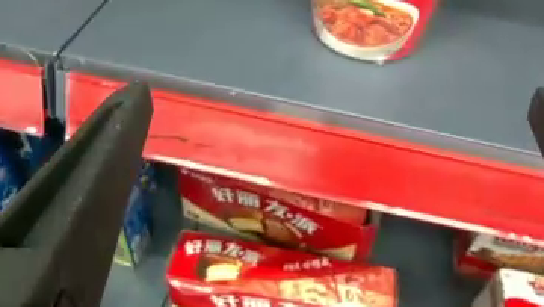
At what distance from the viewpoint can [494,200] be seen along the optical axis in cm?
26.5

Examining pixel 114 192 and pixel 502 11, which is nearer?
pixel 114 192

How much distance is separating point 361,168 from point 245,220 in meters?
0.395

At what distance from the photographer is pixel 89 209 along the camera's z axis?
0.089 m

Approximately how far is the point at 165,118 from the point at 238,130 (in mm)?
43

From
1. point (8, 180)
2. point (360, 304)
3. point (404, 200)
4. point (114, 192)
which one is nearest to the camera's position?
point (114, 192)

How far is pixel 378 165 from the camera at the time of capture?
0.271 metres

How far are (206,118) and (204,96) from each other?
1.3 cm

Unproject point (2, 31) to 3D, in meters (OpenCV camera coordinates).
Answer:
(-0.157, -0.072, 0.295)

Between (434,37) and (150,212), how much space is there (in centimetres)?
51.4

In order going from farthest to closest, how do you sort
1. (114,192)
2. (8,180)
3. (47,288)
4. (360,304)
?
(8,180) > (360,304) > (114,192) > (47,288)

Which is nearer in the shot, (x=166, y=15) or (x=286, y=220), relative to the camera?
(x=166, y=15)

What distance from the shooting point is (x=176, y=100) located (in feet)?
0.916

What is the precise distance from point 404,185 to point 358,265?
1.024 ft

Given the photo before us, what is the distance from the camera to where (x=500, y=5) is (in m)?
0.345

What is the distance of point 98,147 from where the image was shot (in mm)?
98

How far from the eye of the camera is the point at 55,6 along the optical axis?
315 mm

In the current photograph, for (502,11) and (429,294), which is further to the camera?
(429,294)

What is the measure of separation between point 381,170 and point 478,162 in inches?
2.03

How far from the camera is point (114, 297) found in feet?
2.180

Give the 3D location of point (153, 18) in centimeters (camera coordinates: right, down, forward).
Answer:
(-7.4, -8.5, 31.1)

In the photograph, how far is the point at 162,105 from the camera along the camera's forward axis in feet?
0.928

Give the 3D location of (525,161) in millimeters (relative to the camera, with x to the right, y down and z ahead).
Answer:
(134, 4, 253)
